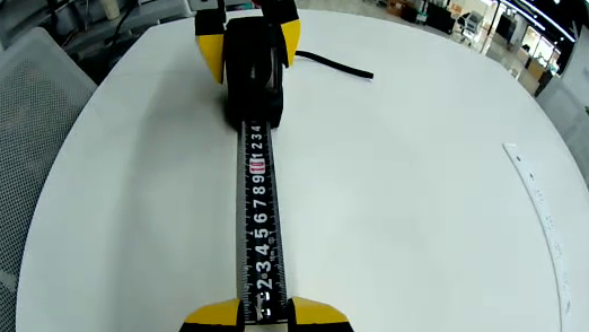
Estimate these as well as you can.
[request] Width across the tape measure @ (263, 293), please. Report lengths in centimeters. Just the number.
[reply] 2.4
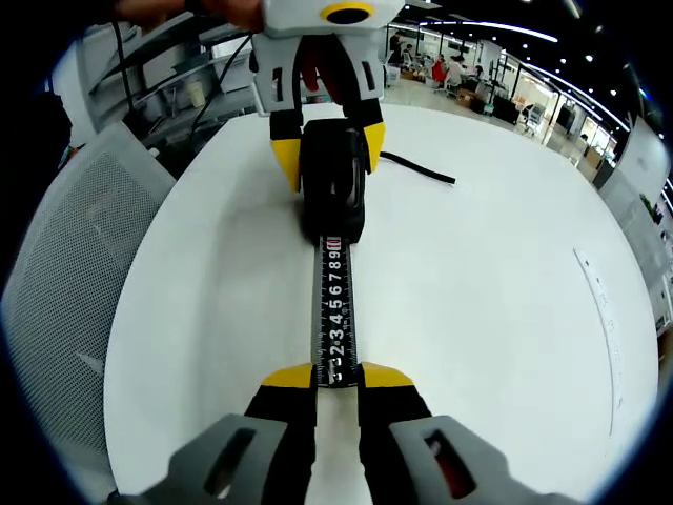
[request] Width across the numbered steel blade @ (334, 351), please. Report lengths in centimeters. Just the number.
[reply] 2.4
